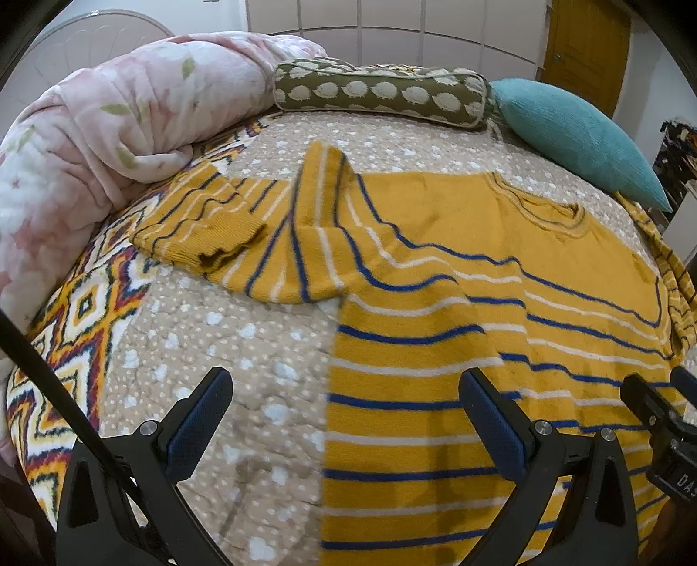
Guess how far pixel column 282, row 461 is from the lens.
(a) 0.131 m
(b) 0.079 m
a
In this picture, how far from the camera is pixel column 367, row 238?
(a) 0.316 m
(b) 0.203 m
b
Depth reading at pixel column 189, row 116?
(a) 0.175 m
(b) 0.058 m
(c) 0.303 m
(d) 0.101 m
c
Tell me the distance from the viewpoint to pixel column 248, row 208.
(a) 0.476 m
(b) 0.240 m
b
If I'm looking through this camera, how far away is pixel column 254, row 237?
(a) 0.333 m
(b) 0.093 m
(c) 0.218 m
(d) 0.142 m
c
